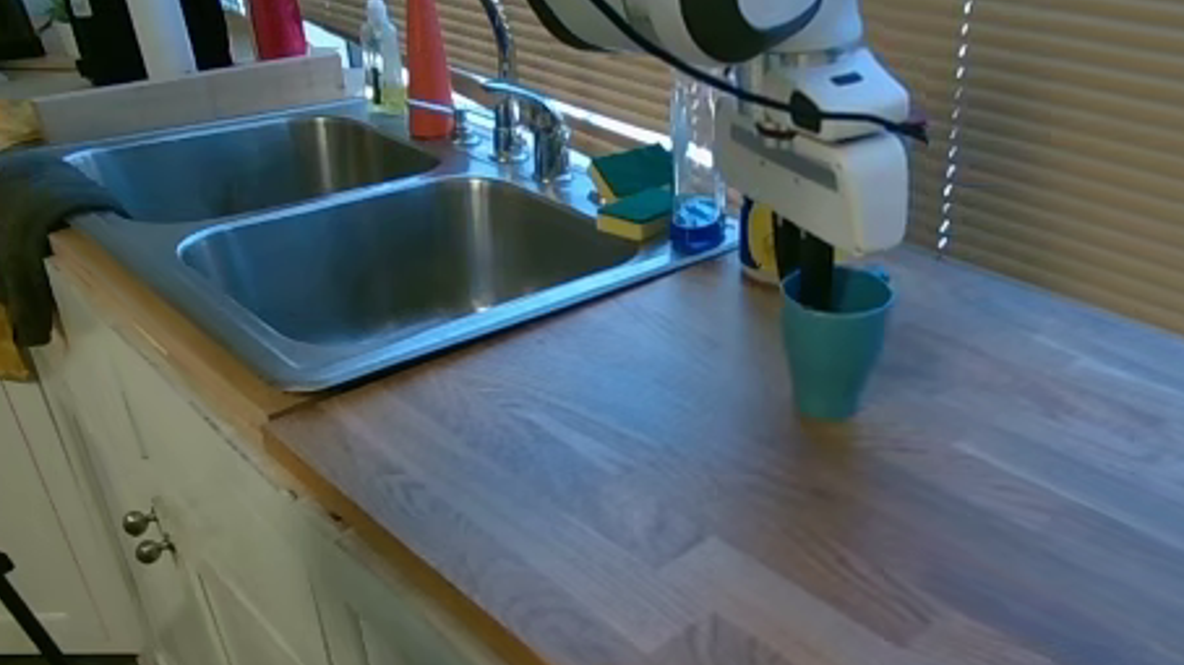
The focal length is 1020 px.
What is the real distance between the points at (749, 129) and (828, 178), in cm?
10.3
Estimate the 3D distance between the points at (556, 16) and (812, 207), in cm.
20.4
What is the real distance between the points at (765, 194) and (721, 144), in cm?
6.8
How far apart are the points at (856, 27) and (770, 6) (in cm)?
10.2
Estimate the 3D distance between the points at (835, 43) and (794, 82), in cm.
3.6
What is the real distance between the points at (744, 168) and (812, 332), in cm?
13.3
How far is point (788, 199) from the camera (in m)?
0.721
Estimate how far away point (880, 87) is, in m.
0.639
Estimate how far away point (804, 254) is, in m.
0.741
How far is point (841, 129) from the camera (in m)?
0.622
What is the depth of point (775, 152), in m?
0.722
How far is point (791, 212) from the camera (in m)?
0.724
